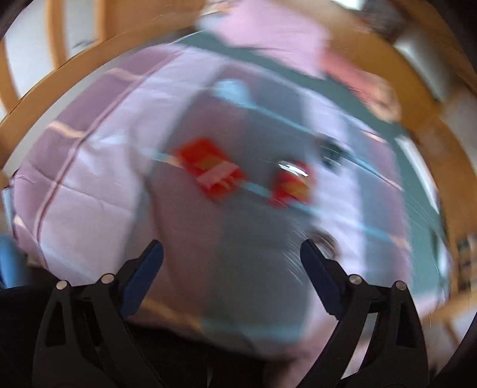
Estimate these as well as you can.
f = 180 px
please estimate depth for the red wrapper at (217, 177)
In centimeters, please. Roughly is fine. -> 24
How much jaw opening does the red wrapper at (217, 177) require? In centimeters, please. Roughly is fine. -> 5
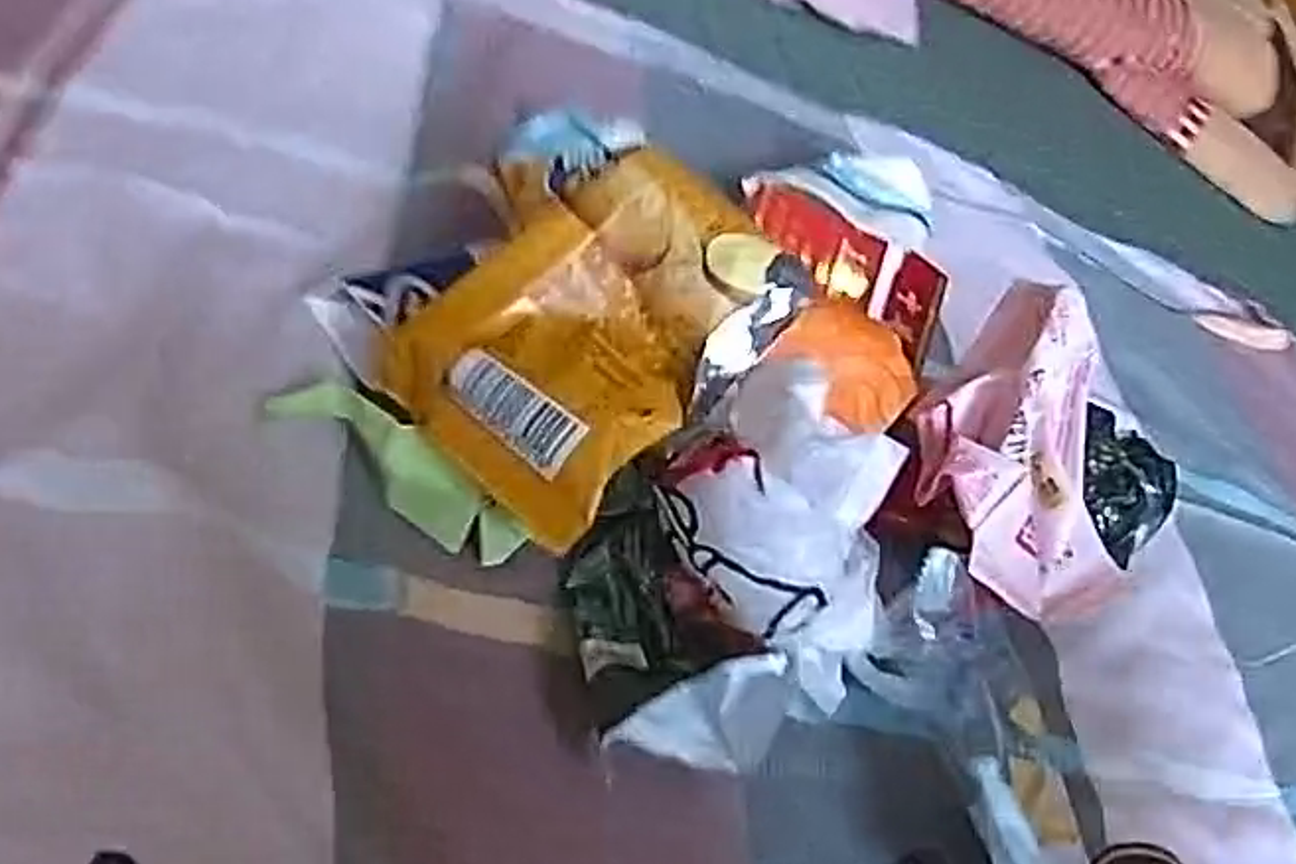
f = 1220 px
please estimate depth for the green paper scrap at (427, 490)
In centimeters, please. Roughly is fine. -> 35
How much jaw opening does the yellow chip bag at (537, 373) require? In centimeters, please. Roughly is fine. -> 7
